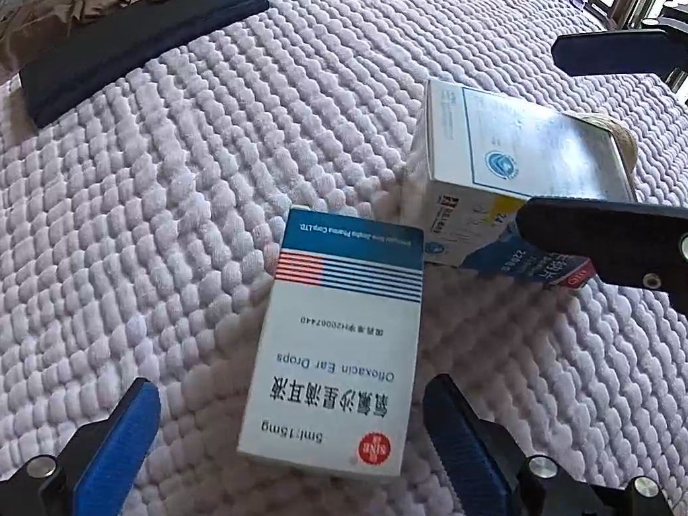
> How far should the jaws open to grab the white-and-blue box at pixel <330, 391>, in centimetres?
4.0
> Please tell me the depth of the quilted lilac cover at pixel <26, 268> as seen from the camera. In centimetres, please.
15.1
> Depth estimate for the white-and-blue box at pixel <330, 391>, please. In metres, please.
0.097
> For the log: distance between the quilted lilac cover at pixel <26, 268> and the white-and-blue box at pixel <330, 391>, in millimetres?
140
